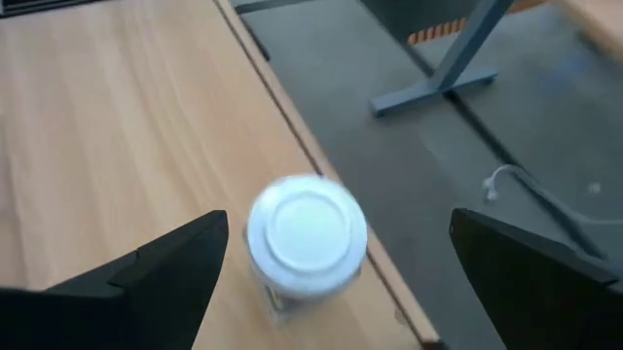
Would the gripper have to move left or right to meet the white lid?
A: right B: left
B
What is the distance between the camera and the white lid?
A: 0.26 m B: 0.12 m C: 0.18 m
B
